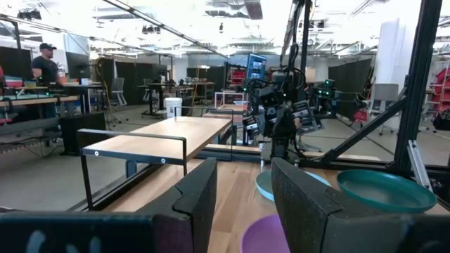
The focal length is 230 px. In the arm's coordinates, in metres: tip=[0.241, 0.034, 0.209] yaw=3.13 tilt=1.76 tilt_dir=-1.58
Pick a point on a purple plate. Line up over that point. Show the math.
Purple plate: pixel (263, 237)
Going straight down, the gripper lands: below the picture
Gap right in the picture ≈ 0.054 m
Gap up in the picture ≈ 0.247 m
Picture right, in the arm's axes = (cos(yaw), sin(yaw)) = (cos(3.13), sin(3.13)) = (-1.000, 0.012)
Picture up, in the arm's axes = (-sin(yaw), cos(yaw)) = (-0.012, -1.000)
Move = gap right × picture right + gap up × picture up = 0.054 × (-1.000, 0.012) + 0.247 × (-0.012, -1.000) = (-0.057, -0.246) m
Target = tip + move = (0.241, 0.034) + (-0.057, -0.246) = (0.184, -0.212) m
Distance to move = √((-0.057)² + (-0.246)²) = 0.253 m
Lined up before the move (within 0.02 m)? 0.253 ≥ 0.02, so no
